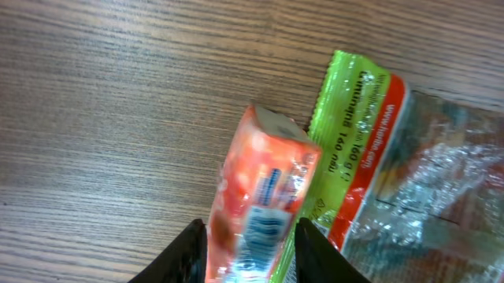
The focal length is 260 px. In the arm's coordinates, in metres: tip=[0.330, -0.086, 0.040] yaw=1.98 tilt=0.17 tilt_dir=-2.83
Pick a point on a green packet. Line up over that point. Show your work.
Green packet: pixel (365, 93)
Where the gripper would land: (250, 232)
Gap right in the picture ≈ 0.054 m
Gap up in the picture ≈ 0.047 m
Picture right, in the arm's axes = (cos(yaw), sin(yaw)) = (cos(1.98), sin(1.98)) = (-0.398, 0.917)
Picture up, in the arm's axes = (-sin(yaw), cos(yaw)) = (-0.917, -0.398)
Move = gap right × picture right + gap up × picture up = 0.054 × (-0.398, 0.917) + 0.047 × (-0.917, -0.398) = (-0.065, 0.031) m
Target = tip + move = (0.330, -0.086) + (-0.065, 0.031) = (0.265, -0.055) m
Distance to move = √((-0.065)² + 0.031²) = 0.072 m
Lined up before the move (within 0.02 m)? 0.072 ≥ 0.02, so no
